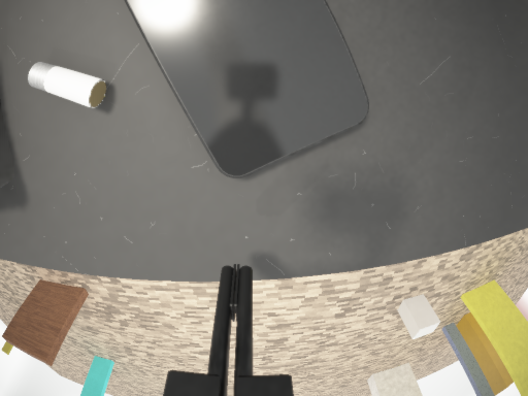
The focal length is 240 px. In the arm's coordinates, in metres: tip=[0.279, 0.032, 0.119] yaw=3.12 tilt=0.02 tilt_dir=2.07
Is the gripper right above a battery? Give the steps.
Battery: at (67, 84)
Spot straight below the gripper: (239, 236)
Offset right in the picture: about -0.079 m
Offset up in the picture: about 0.090 m
Picture right, in the arm's axes = (cos(yaw), sin(yaw)) = (cos(3.12), sin(3.12)) = (-1.000, 0.022)
Picture up, in the arm's axes = (-sin(yaw), cos(yaw)) = (-0.022, -1.000)
Move = offset right * picture right + offset up * picture up = -0.079 * (-1.000, 0.022) + 0.090 * (-0.022, -1.000) = (0.077, -0.092) m
New position = tip + move = (0.279, 0.032) + (0.077, -0.092) = (0.356, -0.060) m
Length of the move = sqrt(0.077^2 + (-0.092)^2) = 0.120 m
Lined up (within 0.02 m)? 0.120 >= 0.02, so no
